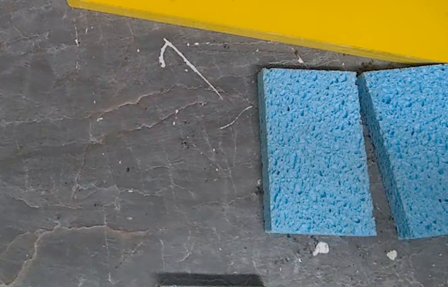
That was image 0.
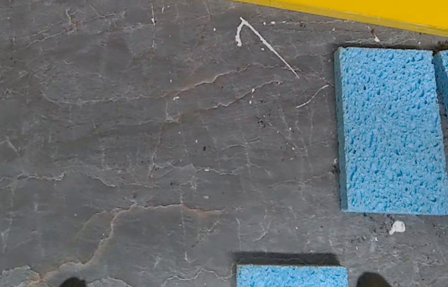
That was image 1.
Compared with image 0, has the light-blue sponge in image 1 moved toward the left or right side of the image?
right
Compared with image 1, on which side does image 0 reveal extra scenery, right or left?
right
